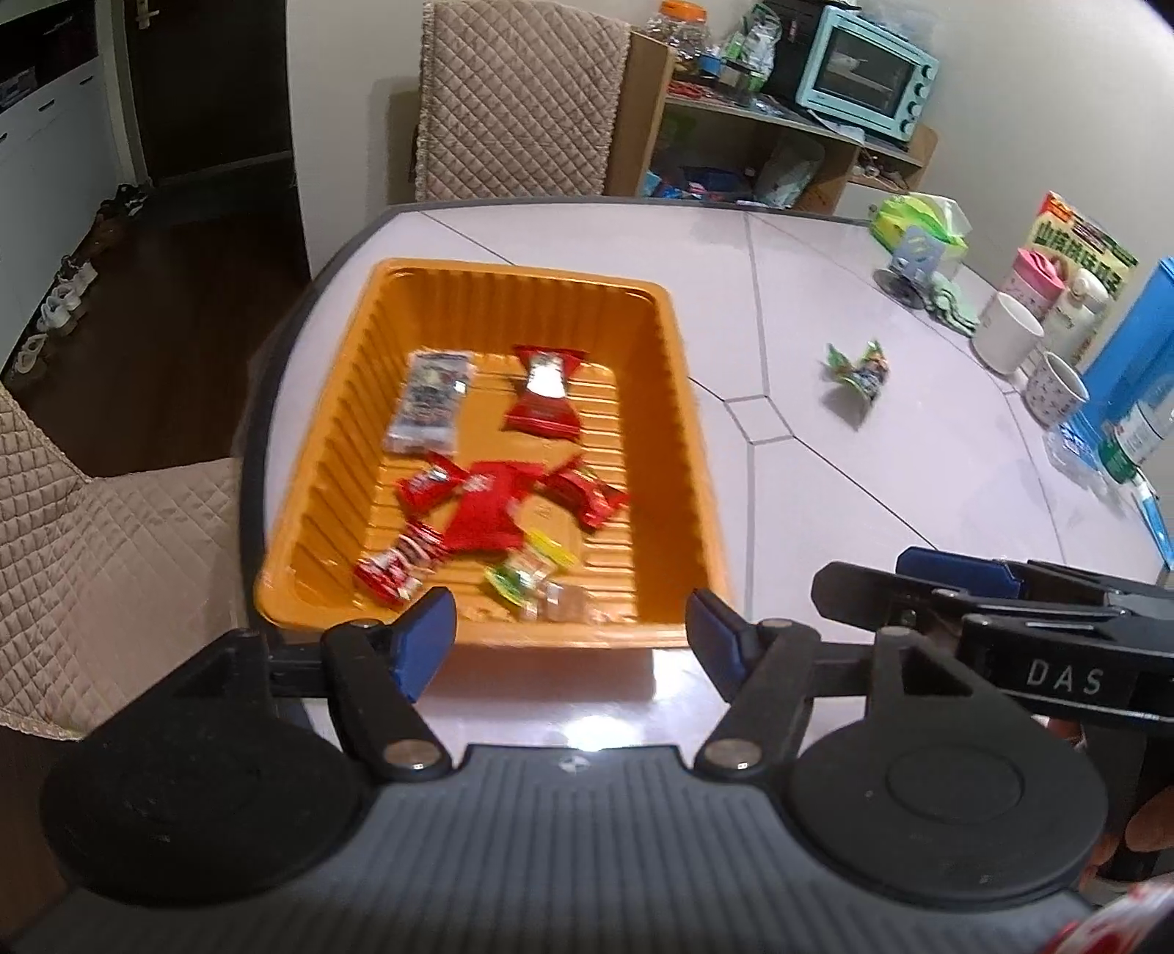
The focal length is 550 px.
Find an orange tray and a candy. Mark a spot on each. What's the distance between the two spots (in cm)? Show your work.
Orange tray: at (642, 561), depth ~ 31.4 cm
Candy: at (544, 412), depth ~ 36.1 cm
Difference across the image ~ 10.9 cm
Depth difference = 36.1 - 31.4 = 4.7 cm
Straight-line distance = sqrt(difference across the image**2 + depth difference**2) = sqrt(10.9**2 + 4.7**2) = 11.9 cm
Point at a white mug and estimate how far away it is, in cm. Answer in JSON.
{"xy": [1009, 329], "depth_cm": 51.5}
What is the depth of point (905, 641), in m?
0.084
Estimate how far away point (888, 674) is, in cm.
7.4
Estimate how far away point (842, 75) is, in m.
1.007
